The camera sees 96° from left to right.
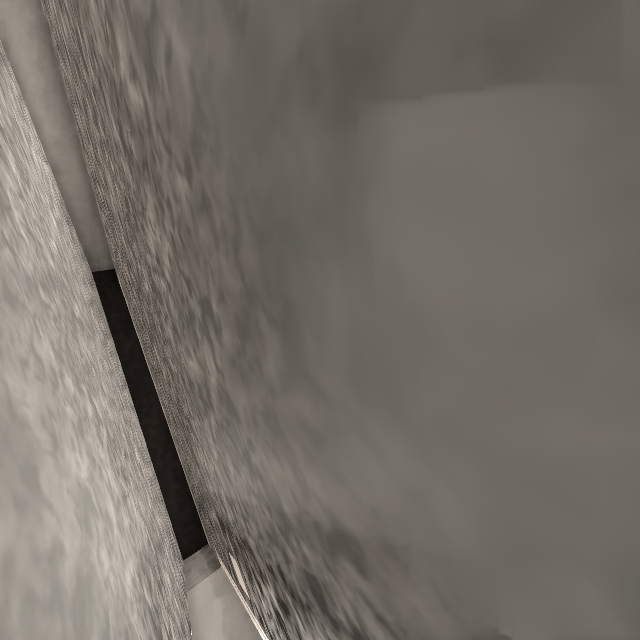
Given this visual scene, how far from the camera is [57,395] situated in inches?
12.04

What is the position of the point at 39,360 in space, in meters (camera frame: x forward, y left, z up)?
(0.285, 0.277, -0.040)

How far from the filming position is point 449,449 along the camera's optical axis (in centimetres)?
8.4

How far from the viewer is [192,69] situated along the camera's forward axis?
156mm

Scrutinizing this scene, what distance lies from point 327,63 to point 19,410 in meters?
0.284

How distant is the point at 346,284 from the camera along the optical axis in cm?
10.1

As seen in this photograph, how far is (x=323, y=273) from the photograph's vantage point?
11.0 centimetres

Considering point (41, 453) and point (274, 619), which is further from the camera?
point (274, 619)

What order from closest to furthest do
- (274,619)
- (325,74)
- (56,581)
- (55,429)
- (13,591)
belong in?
(325,74)
(13,591)
(56,581)
(55,429)
(274,619)

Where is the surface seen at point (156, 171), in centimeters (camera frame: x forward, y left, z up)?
(28.3, 16.0, 14.6)

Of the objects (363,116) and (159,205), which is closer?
(363,116)

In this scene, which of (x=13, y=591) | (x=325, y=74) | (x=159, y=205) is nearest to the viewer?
(x=325, y=74)

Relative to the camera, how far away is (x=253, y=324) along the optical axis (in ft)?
0.600

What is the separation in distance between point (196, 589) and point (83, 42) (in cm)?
159.5

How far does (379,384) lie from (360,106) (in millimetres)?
84

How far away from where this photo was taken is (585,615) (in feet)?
0.215

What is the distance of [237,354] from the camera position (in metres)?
0.228

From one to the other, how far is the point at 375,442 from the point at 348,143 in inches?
4.09

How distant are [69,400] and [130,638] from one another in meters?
0.252

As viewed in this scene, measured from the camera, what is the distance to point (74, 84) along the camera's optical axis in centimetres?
75.6

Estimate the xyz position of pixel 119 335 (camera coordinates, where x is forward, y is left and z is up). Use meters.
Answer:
(1.960, 1.362, -0.105)

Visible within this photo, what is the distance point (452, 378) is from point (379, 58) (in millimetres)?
82

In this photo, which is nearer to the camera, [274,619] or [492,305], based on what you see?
[492,305]
